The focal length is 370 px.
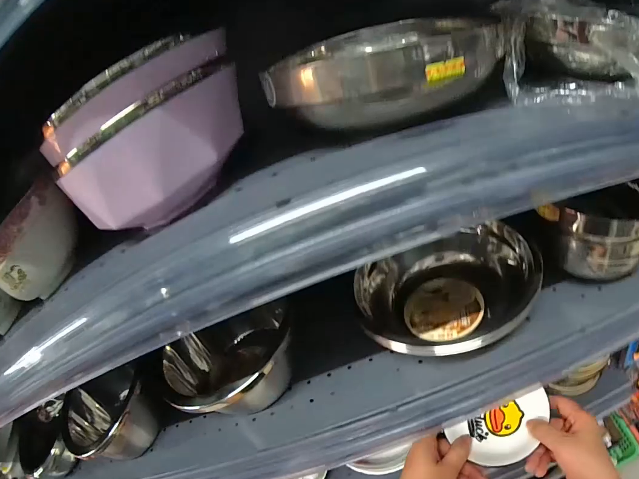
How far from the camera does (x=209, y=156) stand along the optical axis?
22.5 cm

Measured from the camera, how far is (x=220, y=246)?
0.625 feet

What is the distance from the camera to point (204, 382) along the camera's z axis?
1.448 feet

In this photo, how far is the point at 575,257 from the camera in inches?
13.40

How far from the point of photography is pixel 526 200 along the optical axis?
0.181 m

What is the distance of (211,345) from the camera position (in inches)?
18.45

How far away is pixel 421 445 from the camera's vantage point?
34.6 centimetres

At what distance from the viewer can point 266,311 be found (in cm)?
44.6

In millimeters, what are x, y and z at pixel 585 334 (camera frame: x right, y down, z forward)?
(262, 92, 293)

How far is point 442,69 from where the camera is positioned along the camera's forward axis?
160 millimetres
